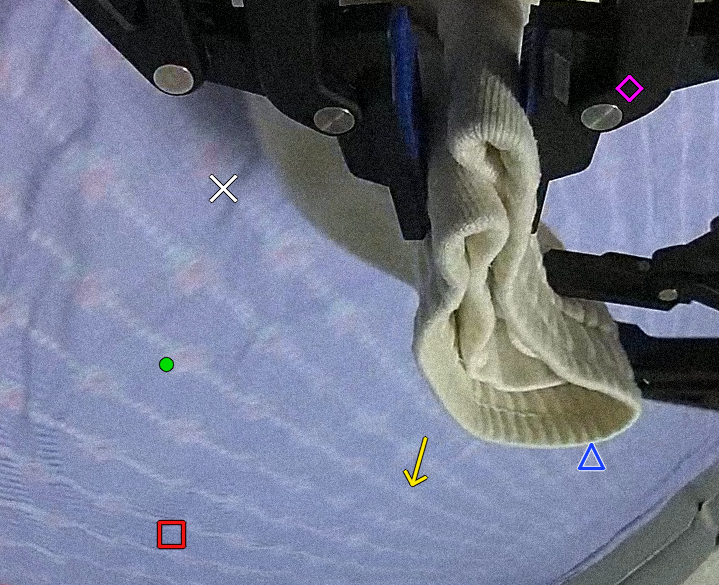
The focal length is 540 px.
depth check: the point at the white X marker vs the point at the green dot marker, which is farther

The point at the green dot marker is further.

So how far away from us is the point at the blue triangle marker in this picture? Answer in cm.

I'd estimate 93.0 cm.

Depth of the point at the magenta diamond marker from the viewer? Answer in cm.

Around 6.6 cm.

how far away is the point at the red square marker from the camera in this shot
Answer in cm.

43.7 cm.

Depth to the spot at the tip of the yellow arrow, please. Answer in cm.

It's about 62.2 cm away.

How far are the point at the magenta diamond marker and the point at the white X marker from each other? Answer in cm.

The distance is about 23.5 cm.

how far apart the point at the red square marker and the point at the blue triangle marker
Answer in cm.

approx 81.3 cm

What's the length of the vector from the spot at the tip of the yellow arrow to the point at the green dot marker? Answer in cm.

40.2 cm

